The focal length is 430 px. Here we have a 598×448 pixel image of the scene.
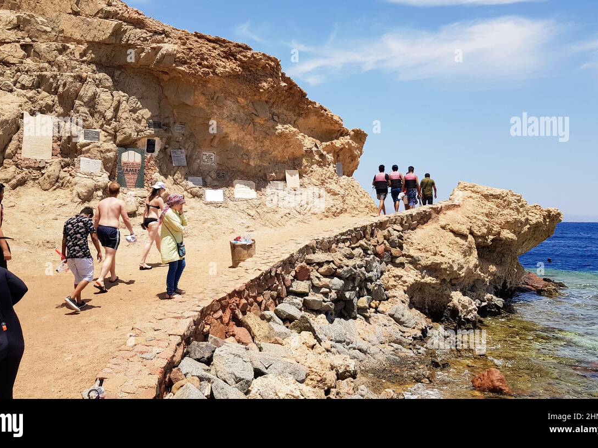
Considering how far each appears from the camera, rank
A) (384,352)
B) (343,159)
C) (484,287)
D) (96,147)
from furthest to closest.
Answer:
(343,159) > (484,287) > (96,147) > (384,352)

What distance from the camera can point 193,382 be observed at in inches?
171

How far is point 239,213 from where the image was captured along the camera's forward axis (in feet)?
47.3

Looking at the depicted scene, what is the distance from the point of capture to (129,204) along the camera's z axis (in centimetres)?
1208

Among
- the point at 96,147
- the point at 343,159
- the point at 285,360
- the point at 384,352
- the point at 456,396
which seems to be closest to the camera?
the point at 285,360

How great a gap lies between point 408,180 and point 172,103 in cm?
824

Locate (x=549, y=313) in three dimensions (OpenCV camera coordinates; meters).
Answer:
(8.92, 3.19, 15.50)

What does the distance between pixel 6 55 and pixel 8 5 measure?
56.6 inches

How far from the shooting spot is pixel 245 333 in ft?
20.9

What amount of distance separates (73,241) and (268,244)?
16.3ft

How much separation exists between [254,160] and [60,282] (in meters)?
8.67

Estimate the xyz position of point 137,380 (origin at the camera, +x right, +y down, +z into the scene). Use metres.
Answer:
(-1.49, 1.44, 3.98)

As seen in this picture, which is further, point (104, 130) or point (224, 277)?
point (104, 130)

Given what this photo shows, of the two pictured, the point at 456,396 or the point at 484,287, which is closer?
the point at 456,396

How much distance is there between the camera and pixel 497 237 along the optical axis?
1537 centimetres

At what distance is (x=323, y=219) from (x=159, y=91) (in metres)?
7.15

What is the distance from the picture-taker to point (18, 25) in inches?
439

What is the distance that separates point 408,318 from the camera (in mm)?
11031

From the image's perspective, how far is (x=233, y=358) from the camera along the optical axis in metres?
5.14

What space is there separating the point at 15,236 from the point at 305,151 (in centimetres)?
1014

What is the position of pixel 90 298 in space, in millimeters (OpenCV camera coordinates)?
(-3313, 1182, 6859)

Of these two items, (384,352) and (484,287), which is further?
(484,287)

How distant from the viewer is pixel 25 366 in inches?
174
